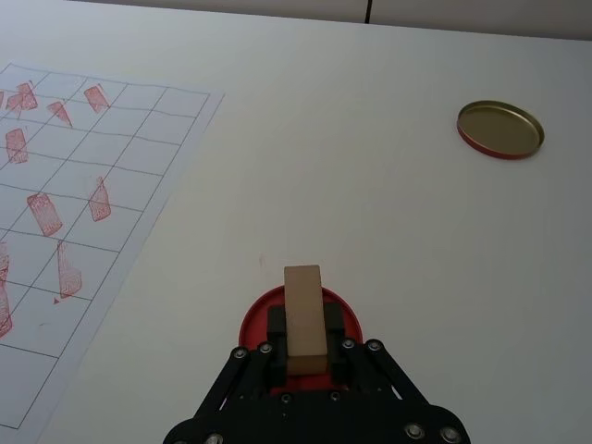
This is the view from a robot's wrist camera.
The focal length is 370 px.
does the paper at column 93, row 213 sit further than 10cm away from the lens

Yes.

Which is further into the scene, the surface at column 510, row 67 or the surface at column 51, row 392?

The surface at column 510, row 67.

Find the distance between the stamp at column 304, row 315 and the camera.

16.3cm.

Estimate the camera's range to the surface at column 468, row 351.

19.6cm.

Is the surface at column 245, row 284 farther from the camera than the surface at column 379, row 364, or is it the other way around?

The surface at column 245, row 284.

Find the distance between the surface at column 394, row 323 and the camera.

20.5cm.

Can you estimate how far the paper at column 93, row 213 is from the surface at column 379, row 364?

20.8cm.

Estimate the true distance between the surface at column 51, row 392 and the stamp at column 304, row 315.

13.7cm.

